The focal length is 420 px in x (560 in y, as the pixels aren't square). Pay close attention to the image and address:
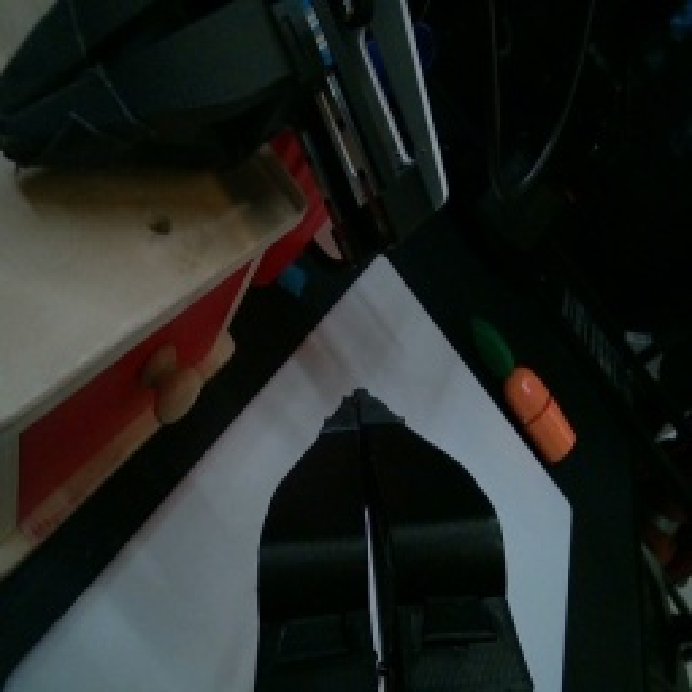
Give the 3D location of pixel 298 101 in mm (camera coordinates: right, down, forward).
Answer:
(-19, -73, 166)

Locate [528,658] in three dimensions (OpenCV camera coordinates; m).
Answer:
(0.028, 0.036, 0.065)

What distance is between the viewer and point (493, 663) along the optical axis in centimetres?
6.5

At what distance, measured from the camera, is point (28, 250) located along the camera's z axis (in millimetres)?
123

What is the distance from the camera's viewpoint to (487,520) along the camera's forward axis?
7.5cm

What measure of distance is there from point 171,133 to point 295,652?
12.5cm

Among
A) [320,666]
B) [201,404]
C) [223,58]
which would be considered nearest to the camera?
[320,666]

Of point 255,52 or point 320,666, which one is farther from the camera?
point 255,52

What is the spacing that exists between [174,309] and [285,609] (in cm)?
9.9

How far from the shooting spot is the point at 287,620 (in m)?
0.07

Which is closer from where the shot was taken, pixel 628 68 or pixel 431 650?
pixel 431 650

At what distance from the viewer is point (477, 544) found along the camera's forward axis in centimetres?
7.2

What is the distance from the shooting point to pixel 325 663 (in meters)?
0.07

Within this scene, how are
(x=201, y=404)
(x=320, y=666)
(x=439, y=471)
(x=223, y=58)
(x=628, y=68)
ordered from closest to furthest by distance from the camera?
1. (x=320, y=666)
2. (x=439, y=471)
3. (x=223, y=58)
4. (x=201, y=404)
5. (x=628, y=68)

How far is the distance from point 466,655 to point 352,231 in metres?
0.15

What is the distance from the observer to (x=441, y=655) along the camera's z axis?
6.7 cm

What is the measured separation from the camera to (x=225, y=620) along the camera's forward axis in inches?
8.21

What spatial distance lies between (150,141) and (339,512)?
11.9 centimetres

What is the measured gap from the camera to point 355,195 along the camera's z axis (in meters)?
0.19

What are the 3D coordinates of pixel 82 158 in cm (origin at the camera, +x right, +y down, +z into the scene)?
(-8.3, -4.4, 13.1)

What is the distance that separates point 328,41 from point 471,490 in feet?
0.46

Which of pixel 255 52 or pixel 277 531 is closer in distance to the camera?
pixel 277 531
